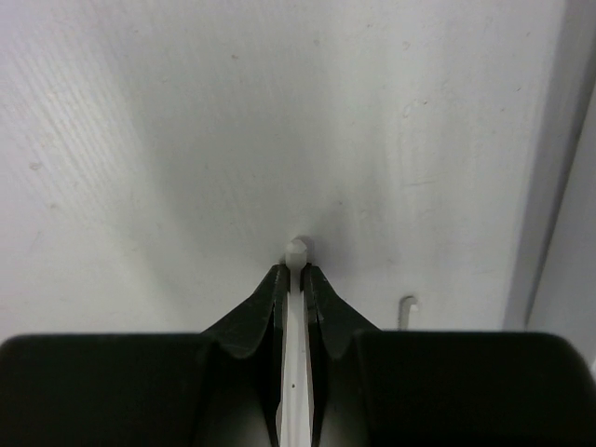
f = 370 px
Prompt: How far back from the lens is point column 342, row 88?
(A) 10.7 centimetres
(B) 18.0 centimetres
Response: (A)

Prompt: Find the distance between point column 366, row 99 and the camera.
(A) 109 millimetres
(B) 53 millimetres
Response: (A)

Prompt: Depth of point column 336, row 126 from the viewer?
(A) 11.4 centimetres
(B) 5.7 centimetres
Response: (A)

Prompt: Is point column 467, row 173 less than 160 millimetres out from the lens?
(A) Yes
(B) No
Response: (A)

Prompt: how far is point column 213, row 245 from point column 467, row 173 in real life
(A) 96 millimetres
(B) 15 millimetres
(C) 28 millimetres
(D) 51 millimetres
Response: (A)

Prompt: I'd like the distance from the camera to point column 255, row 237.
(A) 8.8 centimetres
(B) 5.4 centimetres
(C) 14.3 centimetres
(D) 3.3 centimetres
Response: (C)

